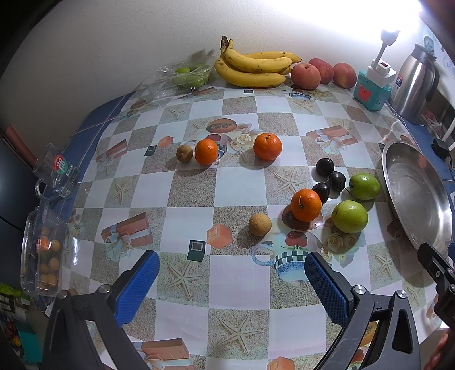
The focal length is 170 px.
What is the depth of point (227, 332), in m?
0.15
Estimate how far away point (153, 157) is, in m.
0.28
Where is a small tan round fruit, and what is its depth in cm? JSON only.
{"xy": [259, 224], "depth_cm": 18.1}
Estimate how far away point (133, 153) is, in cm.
29.0
